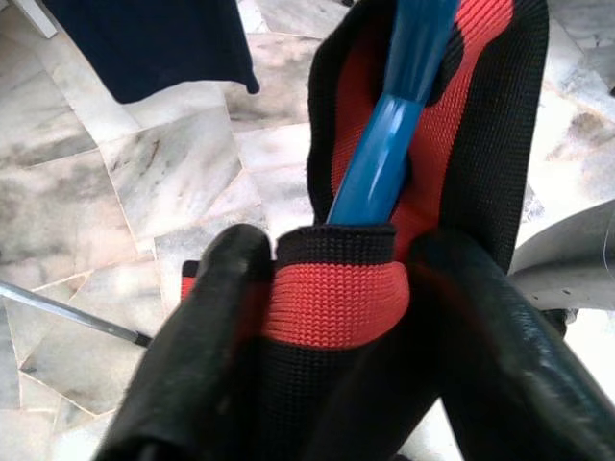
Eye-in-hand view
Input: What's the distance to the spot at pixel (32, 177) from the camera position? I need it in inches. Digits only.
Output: 39.6
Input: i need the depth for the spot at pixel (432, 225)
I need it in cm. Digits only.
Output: 9.4
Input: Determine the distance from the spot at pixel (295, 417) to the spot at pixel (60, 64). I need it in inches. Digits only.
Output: 55.6
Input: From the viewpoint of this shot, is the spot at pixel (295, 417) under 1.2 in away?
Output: No.
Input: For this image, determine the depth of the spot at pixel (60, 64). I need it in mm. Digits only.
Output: 1141
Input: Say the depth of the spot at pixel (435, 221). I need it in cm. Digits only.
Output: 9.4
